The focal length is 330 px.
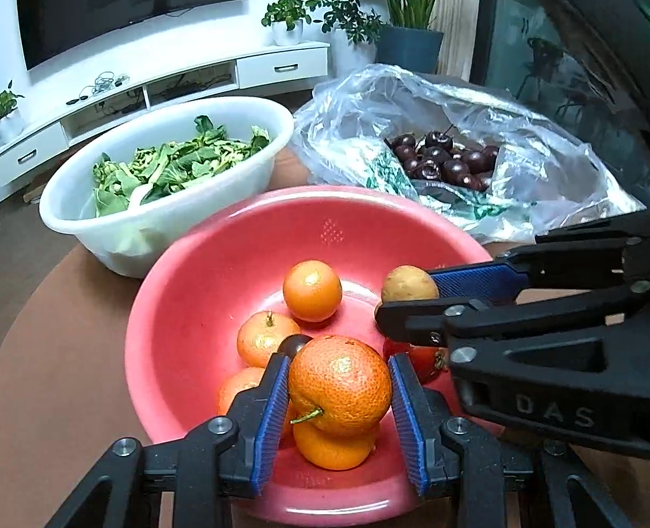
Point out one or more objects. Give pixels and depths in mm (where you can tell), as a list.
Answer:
- large tangerine [341,386]: 101 mm
- round brown table [58,343]
- red bowl [222,259]: 198 mm

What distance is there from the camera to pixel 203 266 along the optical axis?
18.8cm

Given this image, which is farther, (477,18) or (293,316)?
(477,18)

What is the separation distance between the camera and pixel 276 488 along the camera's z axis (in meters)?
0.09

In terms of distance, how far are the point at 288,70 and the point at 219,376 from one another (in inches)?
70.80

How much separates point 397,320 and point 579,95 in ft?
8.48

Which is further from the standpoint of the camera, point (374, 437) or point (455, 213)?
point (455, 213)

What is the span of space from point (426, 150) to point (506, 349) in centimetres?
28.1

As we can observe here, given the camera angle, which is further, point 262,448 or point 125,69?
point 125,69

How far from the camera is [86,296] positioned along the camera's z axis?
228mm

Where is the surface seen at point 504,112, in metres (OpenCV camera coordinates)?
(0.179, -0.157, 0.269)

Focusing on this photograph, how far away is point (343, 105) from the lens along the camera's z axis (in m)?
0.26

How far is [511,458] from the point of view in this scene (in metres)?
0.06

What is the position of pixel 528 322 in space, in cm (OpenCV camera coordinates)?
(5.5, 1.5, 7.5)

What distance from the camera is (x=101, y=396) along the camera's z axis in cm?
16.6

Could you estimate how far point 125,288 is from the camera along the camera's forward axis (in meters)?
0.23

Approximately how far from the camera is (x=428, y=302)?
12.2cm

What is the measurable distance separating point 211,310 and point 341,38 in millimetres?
1958
